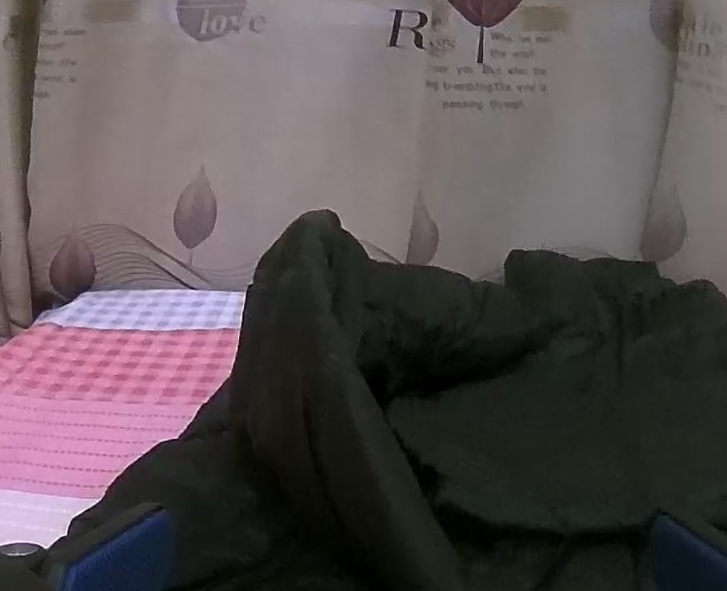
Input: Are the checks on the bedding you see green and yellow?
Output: No, they're pink-red and pale blue-white.
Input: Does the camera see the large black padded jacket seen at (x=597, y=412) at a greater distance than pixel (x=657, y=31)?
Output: no
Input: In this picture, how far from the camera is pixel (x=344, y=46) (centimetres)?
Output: about 70.6 cm
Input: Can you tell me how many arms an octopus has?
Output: An octopus has eight arms.
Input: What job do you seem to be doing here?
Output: I seem to be handling or folding a dark piece of clothing or fabric on a bed.
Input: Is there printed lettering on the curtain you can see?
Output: Yes, there is.
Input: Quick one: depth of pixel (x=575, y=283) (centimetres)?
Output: about 61.6 cm
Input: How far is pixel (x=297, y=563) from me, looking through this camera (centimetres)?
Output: about 32.6 cm
